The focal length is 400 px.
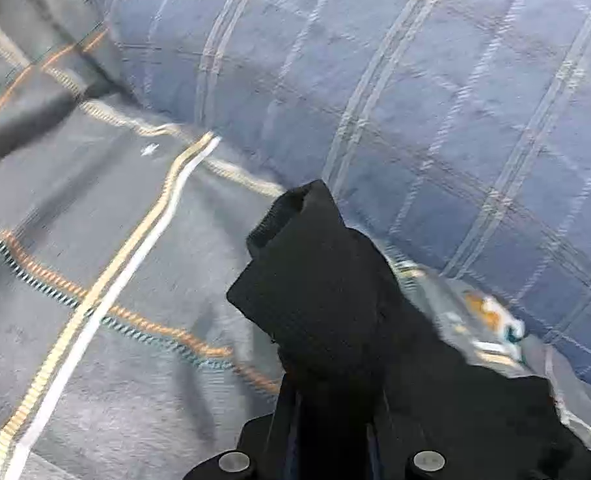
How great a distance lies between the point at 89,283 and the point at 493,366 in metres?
0.315

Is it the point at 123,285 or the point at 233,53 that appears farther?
the point at 233,53

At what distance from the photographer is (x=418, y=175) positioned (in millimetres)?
360

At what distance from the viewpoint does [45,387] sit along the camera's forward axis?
0.165 meters

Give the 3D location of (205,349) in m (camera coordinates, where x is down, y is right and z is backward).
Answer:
(0.060, -0.051, -0.215)

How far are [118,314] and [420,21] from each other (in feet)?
1.115

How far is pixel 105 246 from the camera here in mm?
242

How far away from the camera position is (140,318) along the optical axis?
0.216 meters

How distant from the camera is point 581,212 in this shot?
32.6 cm

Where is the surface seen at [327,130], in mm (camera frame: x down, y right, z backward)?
(-104, 28, -368)

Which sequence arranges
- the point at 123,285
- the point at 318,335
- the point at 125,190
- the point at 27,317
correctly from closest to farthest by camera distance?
the point at 318,335 < the point at 27,317 < the point at 123,285 < the point at 125,190

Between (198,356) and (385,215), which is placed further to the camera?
(385,215)

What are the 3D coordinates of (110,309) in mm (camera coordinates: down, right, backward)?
(38, -107, -211)

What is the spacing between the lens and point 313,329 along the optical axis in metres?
0.118

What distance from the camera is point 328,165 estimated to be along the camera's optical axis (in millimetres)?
382

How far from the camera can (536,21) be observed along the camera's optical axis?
0.291 m

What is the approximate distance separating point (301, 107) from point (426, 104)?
4.55 inches

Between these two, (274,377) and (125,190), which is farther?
(125,190)

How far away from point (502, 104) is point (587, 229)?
155 mm

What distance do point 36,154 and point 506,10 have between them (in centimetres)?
43.3

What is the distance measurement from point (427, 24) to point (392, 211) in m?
0.187

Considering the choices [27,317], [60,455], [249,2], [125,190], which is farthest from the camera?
[249,2]

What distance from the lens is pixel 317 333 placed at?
0.386ft
